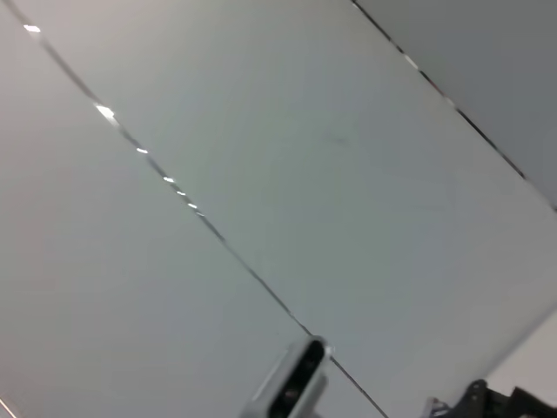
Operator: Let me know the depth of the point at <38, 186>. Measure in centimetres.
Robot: 77.2 cm
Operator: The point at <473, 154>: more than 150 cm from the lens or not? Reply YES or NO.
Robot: NO
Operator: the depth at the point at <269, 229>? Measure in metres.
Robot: 0.782 m
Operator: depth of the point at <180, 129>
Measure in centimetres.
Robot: 79.6 cm
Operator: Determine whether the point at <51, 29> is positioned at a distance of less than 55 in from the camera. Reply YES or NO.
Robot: YES
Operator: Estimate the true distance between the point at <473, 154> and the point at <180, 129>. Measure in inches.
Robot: 17.6 in
